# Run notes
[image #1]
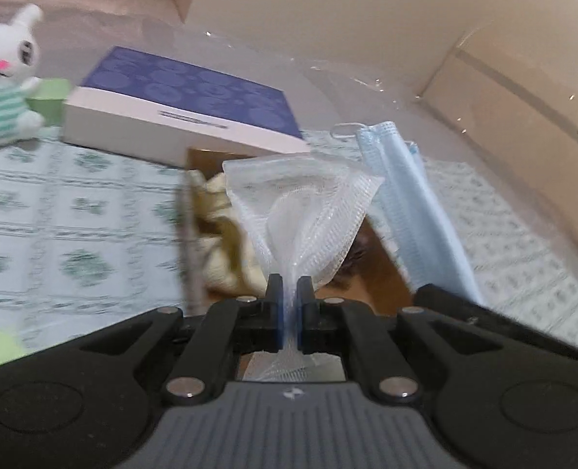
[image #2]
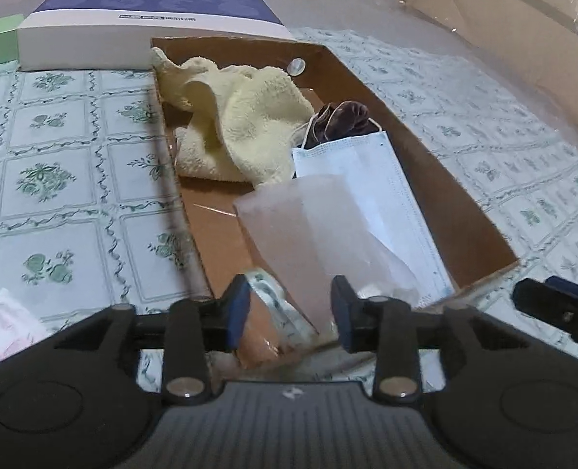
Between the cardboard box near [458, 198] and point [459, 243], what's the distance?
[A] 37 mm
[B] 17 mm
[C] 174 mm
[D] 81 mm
[A]
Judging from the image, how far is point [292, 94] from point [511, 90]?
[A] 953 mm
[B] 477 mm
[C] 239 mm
[A]
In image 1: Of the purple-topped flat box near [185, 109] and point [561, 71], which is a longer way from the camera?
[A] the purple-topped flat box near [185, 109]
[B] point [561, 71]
[B]
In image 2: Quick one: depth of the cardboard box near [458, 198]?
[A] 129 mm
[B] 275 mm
[B]
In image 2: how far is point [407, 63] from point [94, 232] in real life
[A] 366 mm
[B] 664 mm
[B]
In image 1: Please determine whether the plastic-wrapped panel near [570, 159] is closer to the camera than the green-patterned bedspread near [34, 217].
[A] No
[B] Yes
[A]
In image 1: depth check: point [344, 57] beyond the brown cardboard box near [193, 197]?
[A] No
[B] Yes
[B]
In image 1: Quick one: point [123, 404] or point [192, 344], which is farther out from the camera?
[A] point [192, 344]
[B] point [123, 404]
[A]
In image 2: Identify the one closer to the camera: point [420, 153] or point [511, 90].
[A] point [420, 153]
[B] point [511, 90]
[A]
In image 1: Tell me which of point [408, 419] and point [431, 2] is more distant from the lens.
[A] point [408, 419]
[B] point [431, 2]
[B]
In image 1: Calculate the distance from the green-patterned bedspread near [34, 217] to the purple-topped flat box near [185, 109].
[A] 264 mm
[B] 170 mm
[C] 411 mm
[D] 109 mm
[A]
